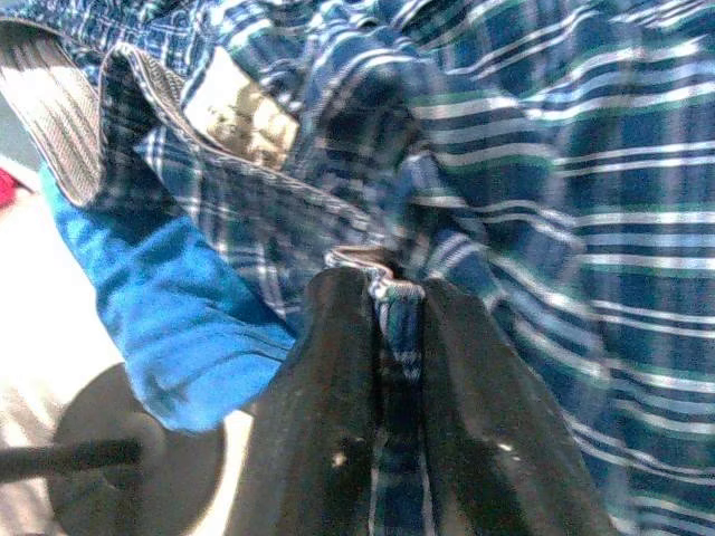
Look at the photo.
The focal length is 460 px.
Compared with the spot at pixel x=351, y=145, the plain blue cloth near x=179, y=302 is farther from the lens by 3.9 cm.
The camera sees the spot at pixel x=688, y=459 at a depth of 10.2 cm.
Going straight from the spot at pixel x=351, y=145 to the plain blue cloth near x=179, y=302 covers 8.4 cm.
The straight-line distance between the spot at pixel x=85, y=127 and the spot at pixel x=435, y=318 is 16.8 cm.
The image puts the spot at pixel x=445, y=51 at a depth of 12.8 cm.
Of the spot at pixel x=85, y=127 and the spot at pixel x=253, y=75, nearest the camera position is the spot at pixel x=253, y=75.
Of the spot at pixel x=435, y=318 and the spot at pixel x=677, y=117, the one sitting further away is the spot at pixel x=677, y=117.
Going straight from the spot at pixel x=677, y=117 to the spot at pixel x=688, y=459 covers 7.9 cm.
